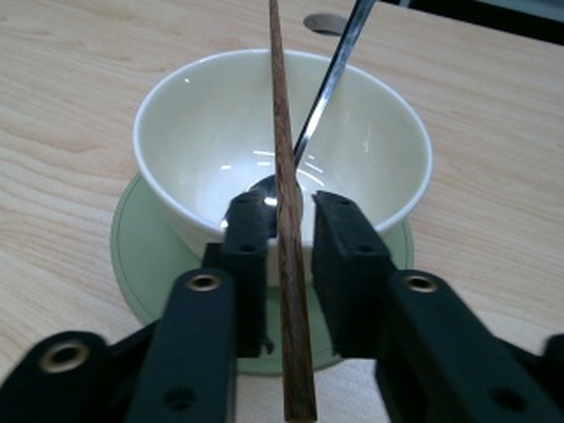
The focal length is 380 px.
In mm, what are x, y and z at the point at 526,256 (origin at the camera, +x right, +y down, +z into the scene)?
(134, 25, 219)

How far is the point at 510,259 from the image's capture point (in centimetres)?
21.6

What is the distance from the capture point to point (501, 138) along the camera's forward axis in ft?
0.94

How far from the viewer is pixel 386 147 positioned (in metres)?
0.18

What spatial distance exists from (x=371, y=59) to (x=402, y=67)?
28 millimetres

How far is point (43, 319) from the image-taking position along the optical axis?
16.4cm

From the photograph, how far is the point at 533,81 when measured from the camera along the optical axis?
1.127ft

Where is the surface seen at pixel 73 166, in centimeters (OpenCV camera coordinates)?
(-12.7, -2.7, 22.4)

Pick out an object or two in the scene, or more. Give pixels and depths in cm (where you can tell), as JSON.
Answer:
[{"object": "green saucer", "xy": [141, 256], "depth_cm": 18.6}, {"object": "metal spoon", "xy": [326, 97], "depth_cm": 19.1}, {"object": "brown chopstick", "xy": [282, 133]}, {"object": "white bowl", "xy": [185, 133], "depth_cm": 18.5}]

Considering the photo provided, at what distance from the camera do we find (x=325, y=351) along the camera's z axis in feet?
0.55

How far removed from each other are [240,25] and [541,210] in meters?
0.29

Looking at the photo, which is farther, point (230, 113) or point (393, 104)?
point (230, 113)

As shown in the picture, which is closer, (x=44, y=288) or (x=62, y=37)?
(x=44, y=288)

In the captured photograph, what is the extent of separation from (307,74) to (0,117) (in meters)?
0.21

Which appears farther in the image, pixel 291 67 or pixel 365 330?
pixel 291 67

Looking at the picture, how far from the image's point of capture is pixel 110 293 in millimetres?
176

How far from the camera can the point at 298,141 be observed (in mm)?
191

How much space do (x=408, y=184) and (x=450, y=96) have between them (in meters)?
0.20
